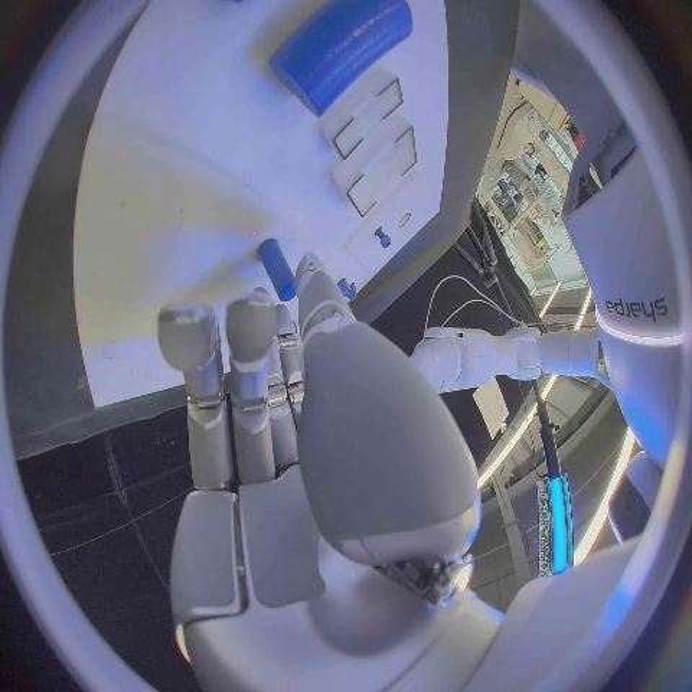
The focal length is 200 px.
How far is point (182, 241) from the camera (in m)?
0.088
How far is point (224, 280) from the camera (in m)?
0.137
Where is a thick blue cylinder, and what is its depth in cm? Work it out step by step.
Location: (270, 253)
Edge pixels: (264, 241), (291, 297)
Size in pixels = √((291 - 264)² + (297 - 241)²) = 62 px
Actual size ≈ 4.4 cm
Distance from the camera = focal length × actual size / size in pixels = 200 × 4.4 / 62 = 14.2 cm
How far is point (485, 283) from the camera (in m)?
0.646
